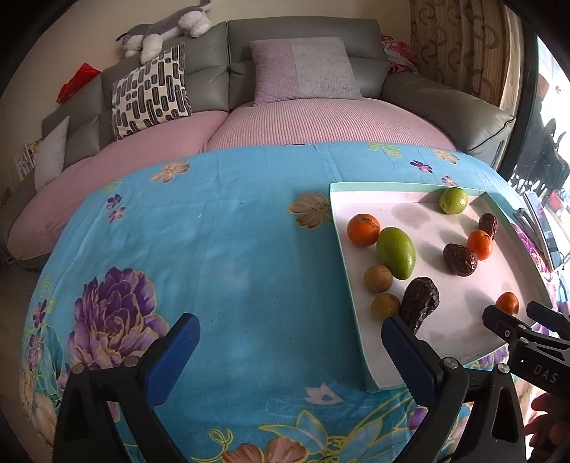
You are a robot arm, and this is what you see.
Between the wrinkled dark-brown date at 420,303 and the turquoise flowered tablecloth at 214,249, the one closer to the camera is the wrinkled dark-brown date.
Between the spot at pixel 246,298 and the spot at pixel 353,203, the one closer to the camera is the spot at pixel 246,298.
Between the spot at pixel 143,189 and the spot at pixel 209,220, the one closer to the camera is the spot at pixel 209,220.
